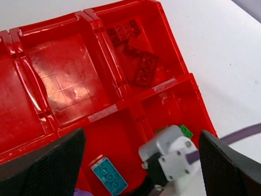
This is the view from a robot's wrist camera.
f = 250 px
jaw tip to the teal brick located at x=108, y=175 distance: 30 cm
